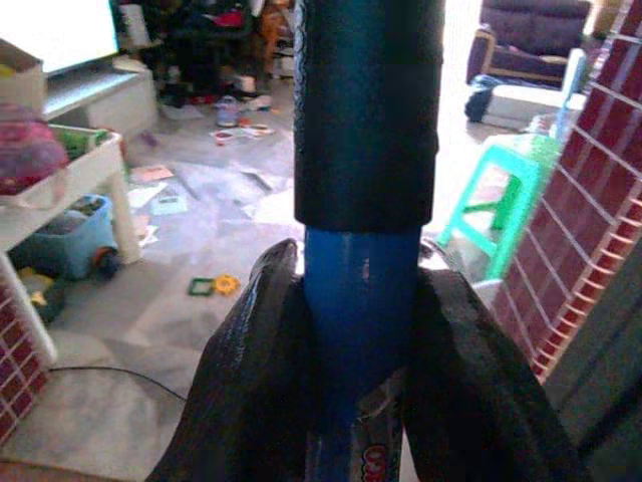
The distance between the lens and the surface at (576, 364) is 18 inches.
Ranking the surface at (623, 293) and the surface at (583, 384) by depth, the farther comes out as the surface at (583, 384).
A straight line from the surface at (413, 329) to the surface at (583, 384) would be 20 inches long.
